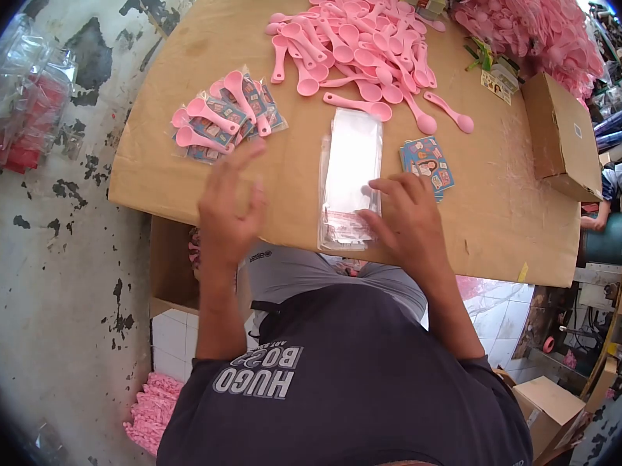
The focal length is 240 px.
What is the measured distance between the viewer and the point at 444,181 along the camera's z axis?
0.336 metres

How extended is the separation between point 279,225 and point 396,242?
0.580 feet

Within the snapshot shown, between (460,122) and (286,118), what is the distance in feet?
1.037

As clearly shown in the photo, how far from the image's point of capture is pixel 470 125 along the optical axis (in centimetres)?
33.9

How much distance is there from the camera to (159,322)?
135.2 cm

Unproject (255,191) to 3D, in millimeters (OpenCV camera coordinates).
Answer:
(-65, -48, 272)

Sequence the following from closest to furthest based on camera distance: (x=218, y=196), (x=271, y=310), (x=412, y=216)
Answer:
1. (x=218, y=196)
2. (x=412, y=216)
3. (x=271, y=310)

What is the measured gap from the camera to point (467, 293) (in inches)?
23.73

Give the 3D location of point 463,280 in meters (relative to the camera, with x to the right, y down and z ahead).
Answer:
(0.461, 0.148, 0.606)

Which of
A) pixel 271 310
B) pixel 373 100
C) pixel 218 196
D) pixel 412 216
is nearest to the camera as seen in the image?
pixel 218 196

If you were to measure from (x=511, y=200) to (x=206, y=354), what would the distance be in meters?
0.633

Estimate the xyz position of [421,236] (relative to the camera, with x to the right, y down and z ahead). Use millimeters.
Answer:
(131, 4, 261)

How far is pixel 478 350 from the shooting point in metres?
0.303

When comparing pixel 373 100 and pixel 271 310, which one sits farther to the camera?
pixel 271 310

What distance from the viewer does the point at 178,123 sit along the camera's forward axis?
338mm

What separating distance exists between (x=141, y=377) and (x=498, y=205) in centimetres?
214.3

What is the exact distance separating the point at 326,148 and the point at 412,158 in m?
0.136

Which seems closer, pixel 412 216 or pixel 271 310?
pixel 412 216

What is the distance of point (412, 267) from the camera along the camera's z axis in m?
0.283

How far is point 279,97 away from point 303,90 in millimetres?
47

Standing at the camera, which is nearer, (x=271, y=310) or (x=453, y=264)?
(x=453, y=264)

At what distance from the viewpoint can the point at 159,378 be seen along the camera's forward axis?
1289mm

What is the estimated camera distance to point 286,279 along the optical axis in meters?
0.560
